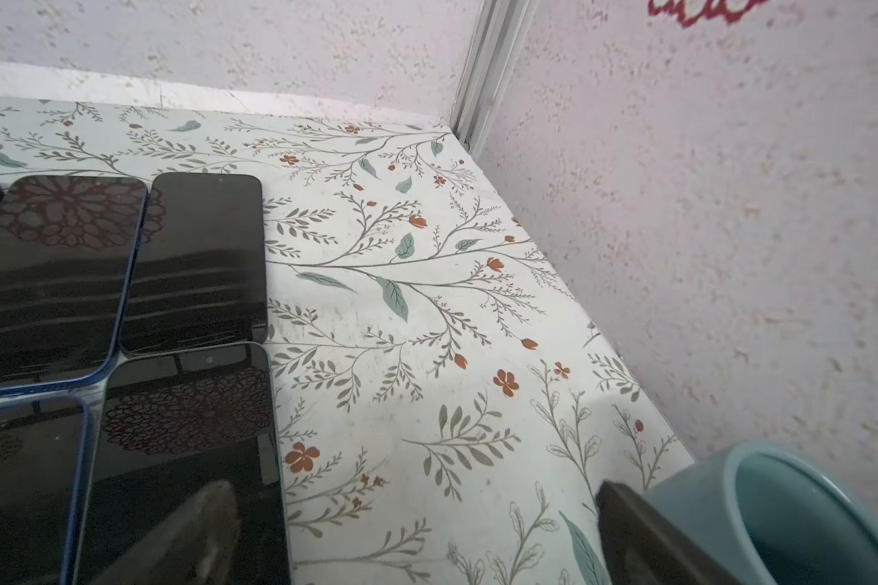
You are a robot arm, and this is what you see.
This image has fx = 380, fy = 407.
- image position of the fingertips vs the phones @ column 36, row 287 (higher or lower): lower
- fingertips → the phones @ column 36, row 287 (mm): 237
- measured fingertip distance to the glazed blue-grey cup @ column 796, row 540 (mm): 200
